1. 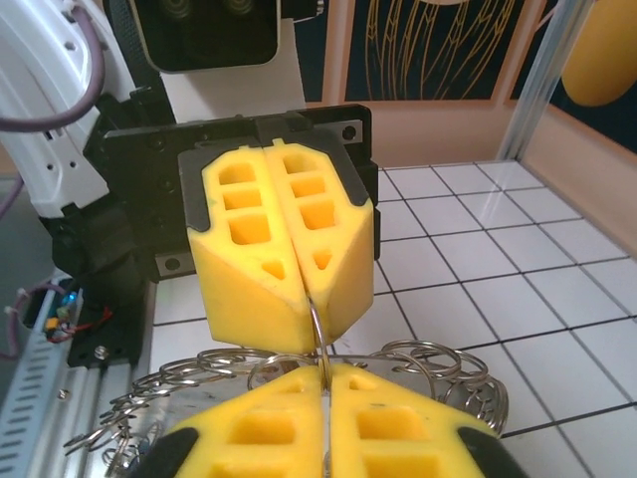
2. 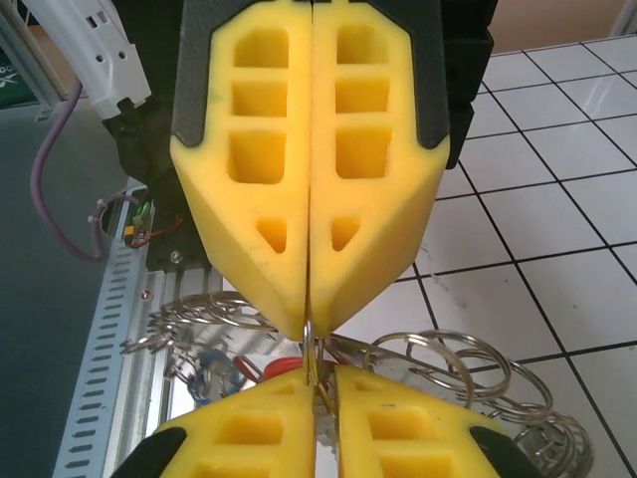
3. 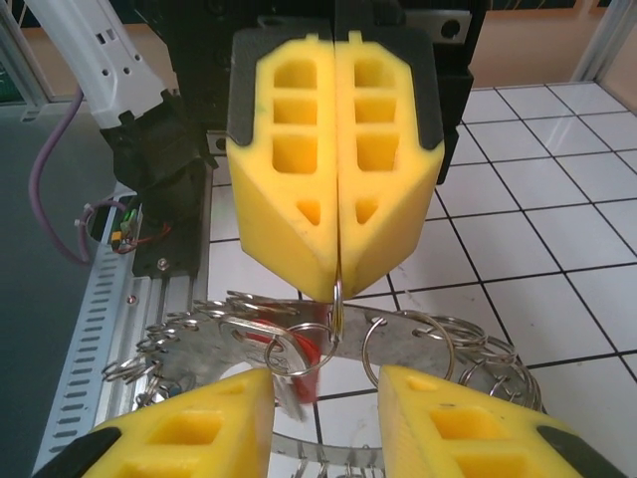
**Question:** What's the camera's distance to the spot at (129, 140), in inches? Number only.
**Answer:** 14.3

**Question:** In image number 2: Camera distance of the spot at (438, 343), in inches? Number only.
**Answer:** 12.5

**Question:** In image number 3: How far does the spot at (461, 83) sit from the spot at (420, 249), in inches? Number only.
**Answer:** 13.4

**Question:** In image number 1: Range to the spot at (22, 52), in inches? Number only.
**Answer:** 10.0

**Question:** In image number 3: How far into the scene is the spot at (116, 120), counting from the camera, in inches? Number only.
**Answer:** 14.0

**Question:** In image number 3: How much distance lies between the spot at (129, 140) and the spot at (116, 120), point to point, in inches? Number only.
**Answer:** 0.8

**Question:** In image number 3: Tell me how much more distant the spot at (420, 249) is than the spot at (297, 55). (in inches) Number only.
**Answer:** 14.3

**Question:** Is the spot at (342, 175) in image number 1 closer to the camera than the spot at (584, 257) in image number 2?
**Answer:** Yep.

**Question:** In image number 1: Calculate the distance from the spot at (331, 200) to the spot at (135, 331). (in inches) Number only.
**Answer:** 15.8

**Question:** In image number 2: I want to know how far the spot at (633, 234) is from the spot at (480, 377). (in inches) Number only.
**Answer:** 9.5

